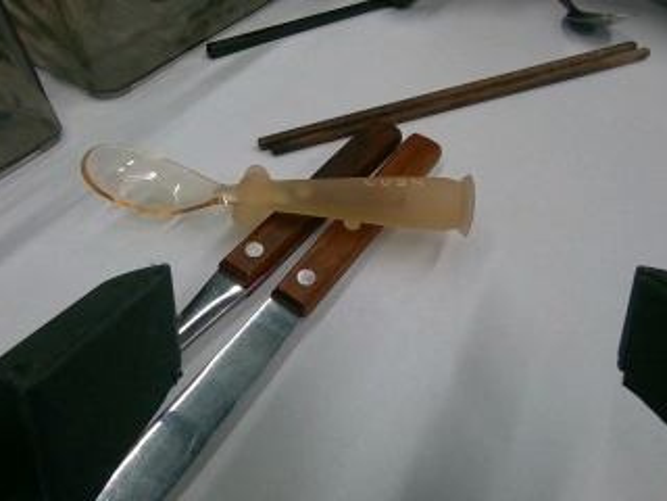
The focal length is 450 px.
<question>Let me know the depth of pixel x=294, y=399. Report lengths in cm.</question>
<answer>around 12.8 cm</answer>
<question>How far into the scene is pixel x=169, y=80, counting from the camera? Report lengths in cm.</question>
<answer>around 21.9 cm</answer>
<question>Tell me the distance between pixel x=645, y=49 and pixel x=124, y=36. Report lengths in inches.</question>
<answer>around 11.4 in</answer>
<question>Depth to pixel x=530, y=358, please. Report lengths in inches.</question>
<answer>around 5.5 in</answer>
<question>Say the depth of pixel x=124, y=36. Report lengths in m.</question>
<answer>around 0.195 m</answer>
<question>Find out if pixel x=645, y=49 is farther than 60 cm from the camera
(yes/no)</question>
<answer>no</answer>
